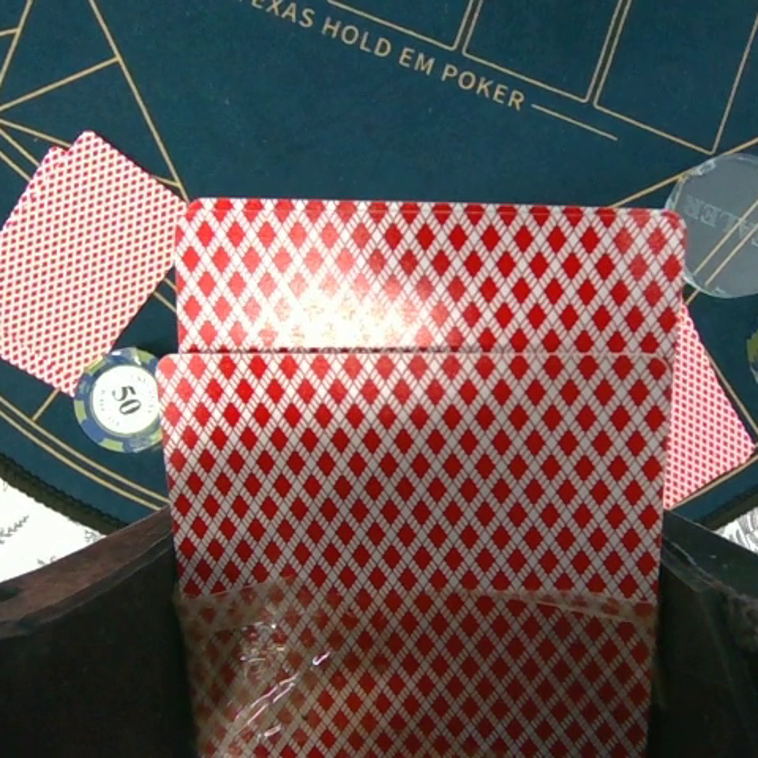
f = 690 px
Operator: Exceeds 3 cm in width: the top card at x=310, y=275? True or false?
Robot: False.
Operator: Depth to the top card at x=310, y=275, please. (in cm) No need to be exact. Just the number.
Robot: 8
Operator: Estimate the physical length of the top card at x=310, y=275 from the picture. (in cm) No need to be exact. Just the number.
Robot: 6
